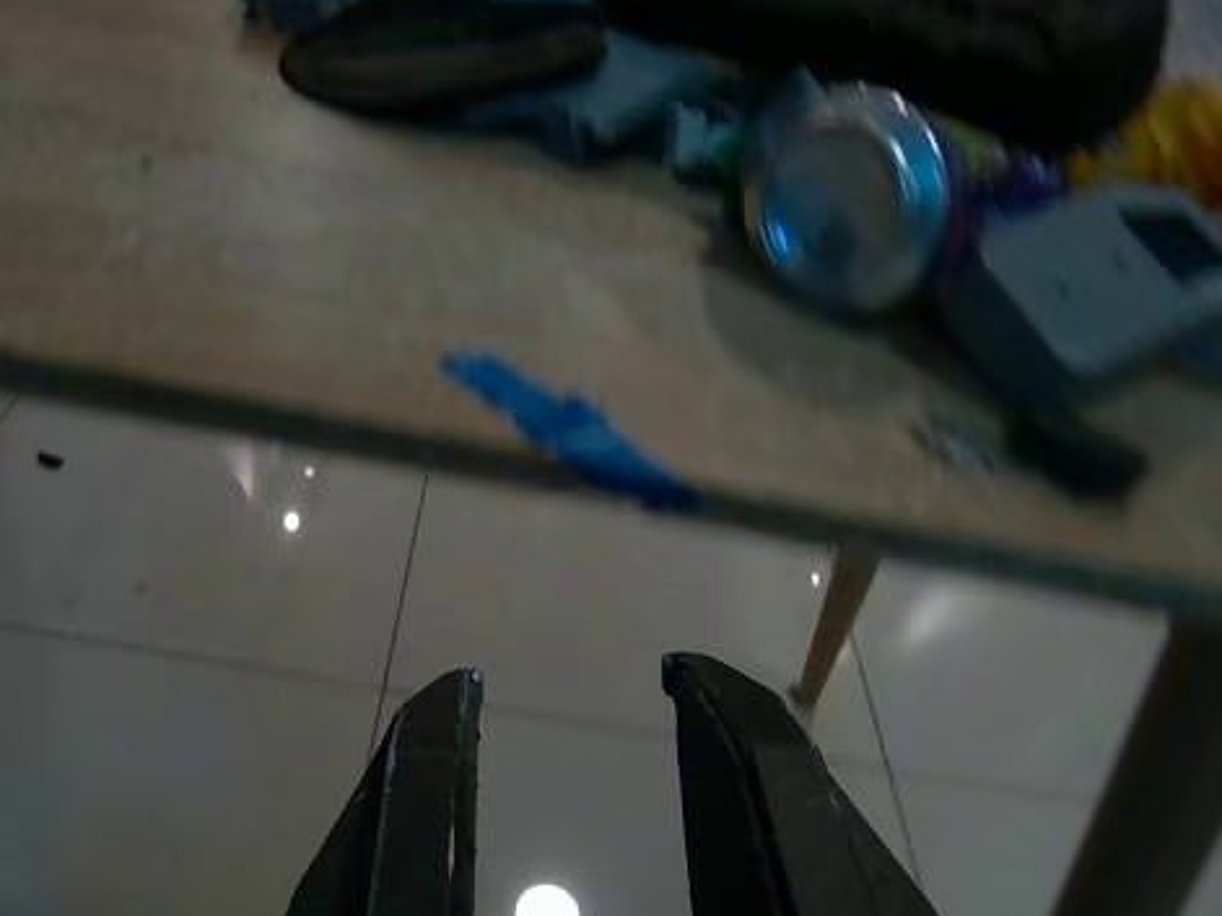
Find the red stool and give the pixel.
This image doesn't seem to have a red stool in it.
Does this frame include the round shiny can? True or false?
true
